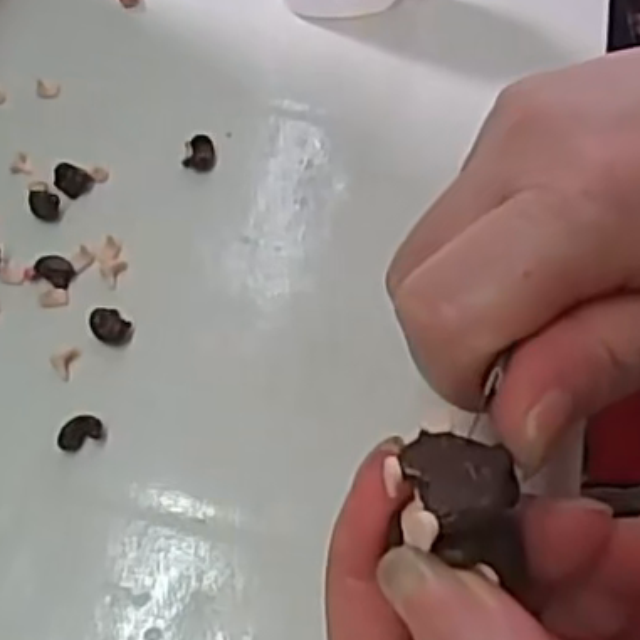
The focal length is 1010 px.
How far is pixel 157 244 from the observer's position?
11.55 inches

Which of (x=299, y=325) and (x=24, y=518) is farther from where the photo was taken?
(x=299, y=325)

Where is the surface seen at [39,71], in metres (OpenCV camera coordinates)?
(-0.094, -0.082, 0.323)

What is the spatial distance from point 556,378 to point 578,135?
0.05m

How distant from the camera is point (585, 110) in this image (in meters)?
0.21

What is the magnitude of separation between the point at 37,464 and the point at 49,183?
0.09 m

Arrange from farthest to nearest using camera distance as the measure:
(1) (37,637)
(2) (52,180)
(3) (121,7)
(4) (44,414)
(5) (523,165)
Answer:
(3) (121,7) > (2) (52,180) > (4) (44,414) > (1) (37,637) > (5) (523,165)

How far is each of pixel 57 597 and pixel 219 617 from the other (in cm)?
3.8

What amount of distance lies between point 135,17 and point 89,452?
0.523ft

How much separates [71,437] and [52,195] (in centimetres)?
7.7

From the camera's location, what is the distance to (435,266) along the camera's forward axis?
0.21 metres

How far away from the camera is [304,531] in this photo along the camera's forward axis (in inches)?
9.99

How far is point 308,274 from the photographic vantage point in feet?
0.95

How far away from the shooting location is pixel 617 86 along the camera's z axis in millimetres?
219

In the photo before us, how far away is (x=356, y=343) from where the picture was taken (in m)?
0.28

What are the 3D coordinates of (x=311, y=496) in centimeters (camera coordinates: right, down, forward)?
(-0.3, 4.2, 25.7)

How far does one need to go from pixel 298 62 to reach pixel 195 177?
57 millimetres

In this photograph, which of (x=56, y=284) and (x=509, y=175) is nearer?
(x=509, y=175)

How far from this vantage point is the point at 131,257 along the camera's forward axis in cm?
29.0

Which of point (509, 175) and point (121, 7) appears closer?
point (509, 175)

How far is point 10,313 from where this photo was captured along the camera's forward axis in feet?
0.92

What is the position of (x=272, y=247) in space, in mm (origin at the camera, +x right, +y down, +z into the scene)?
(-14, -21, 293)

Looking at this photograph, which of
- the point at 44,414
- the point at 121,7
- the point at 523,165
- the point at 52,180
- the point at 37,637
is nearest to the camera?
the point at 523,165
